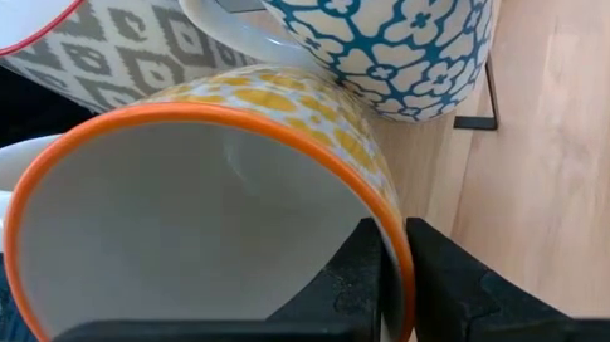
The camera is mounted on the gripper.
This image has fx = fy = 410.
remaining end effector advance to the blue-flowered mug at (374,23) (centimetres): 3
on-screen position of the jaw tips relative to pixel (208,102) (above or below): below
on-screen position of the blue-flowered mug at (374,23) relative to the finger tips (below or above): above
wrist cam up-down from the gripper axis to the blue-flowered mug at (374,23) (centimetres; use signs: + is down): -5
